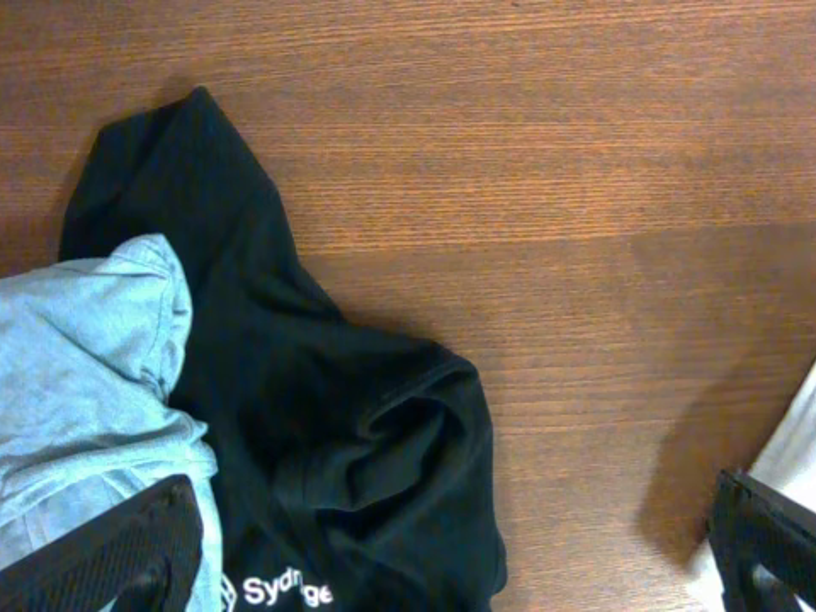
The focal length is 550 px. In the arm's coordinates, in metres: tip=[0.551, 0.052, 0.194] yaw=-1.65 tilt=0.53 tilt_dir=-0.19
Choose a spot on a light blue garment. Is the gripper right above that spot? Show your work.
Light blue garment: at (51, 434)
Going straight down, the gripper lands at: (434, 403)
Gap right in the picture ≈ -0.168 m
Gap up in the picture ≈ -0.012 m
Picture right, in the arm's axes = (cos(yaw), sin(yaw)) = (cos(-1.65), sin(-1.65)) = (-0.079, -0.997)
Picture up, in the arm's axes = (-sin(yaw), cos(yaw)) = (0.997, -0.079)
Move = gap right × picture right + gap up × picture up = -0.168 × (-0.079, -0.997) + (-0.012) × (0.997, -0.079) = (0.001, 0.168) m
Target = tip + move = (0.551, 0.052) + (0.001, 0.168) = (0.552, 0.220) m
Distance to move = √(0.001² + 0.168²) = 0.168 m
Lined up (within 0.02 m)? 0.168 ≥ 0.02, so no
